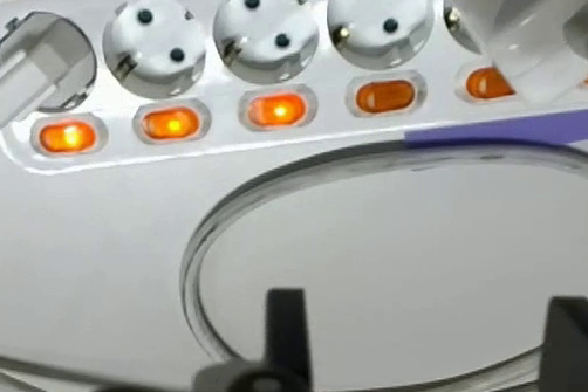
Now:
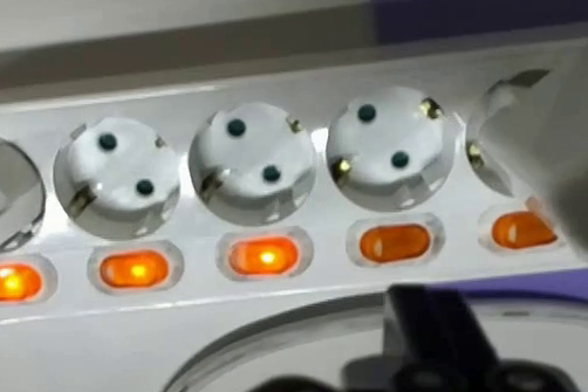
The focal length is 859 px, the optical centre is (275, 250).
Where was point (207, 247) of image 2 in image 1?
[230, 103]
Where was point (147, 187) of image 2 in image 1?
[178, 55]
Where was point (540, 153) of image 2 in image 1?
[497, 17]
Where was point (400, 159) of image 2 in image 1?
[390, 25]
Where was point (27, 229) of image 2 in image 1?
[82, 92]
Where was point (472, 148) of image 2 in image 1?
[450, 13]
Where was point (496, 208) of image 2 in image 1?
[469, 65]
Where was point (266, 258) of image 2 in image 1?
[279, 111]
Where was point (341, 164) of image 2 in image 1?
[341, 30]
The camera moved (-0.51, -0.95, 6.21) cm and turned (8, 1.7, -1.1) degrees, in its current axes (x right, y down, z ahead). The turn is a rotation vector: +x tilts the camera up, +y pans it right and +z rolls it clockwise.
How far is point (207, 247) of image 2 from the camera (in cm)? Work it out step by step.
In image 1: (230, 103)
Lens distortion: small
Corrected for the turn = (230, 103) rotated by (-8, -1.7, 1.1) degrees = (207, 223)
Disparity in y = 223 - 247 = -24 px
Pixels from centre = 223 - 250 = -27 px
Depth = (focal length · move down - pixels from centre · move ahead) / disparity = (859 · (-0.95) - (-27) · 6.21) / (-24) = (-816.05 - (-167.67)) / (-24) = -648.38 / (-24) = 27.0 cm
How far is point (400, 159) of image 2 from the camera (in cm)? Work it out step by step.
In image 1: (390, 25)
Lens distortion: small
Corrected for the turn = (390, 25) rotated by (-8, -1.7, 1.1) degrees = (365, 152)
Disparity in x = 365 - 400 = -35 px
Pixels from centre = 365 - 275 = 90 px
Depth = (focal length · move right - pixels from centre · move ahead) / disparity = (859 · (-0.51) - 90 · 6.21) / (-35) = (-438.09 - 558.9) / (-35) = -996.99 / (-35) = 28.5 cm
